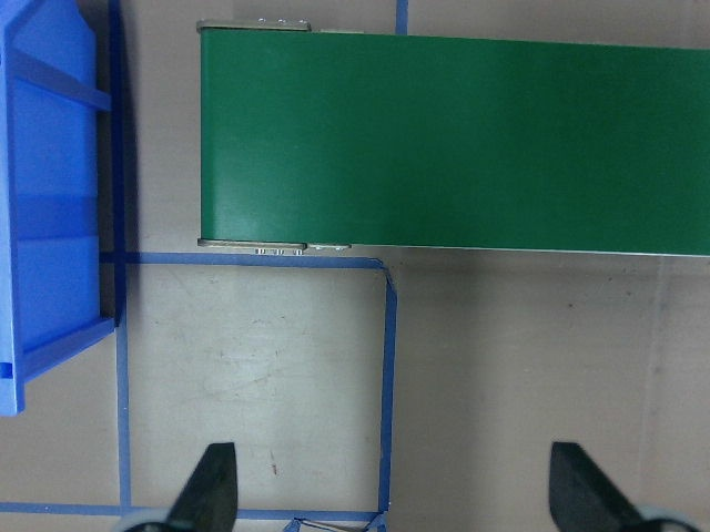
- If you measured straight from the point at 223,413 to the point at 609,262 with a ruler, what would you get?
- 37.5 cm
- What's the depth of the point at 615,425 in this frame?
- 47.7 cm
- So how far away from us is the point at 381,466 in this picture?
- 47.9 cm
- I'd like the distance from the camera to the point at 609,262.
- 45.8 cm
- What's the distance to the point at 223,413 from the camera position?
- 47.1 cm
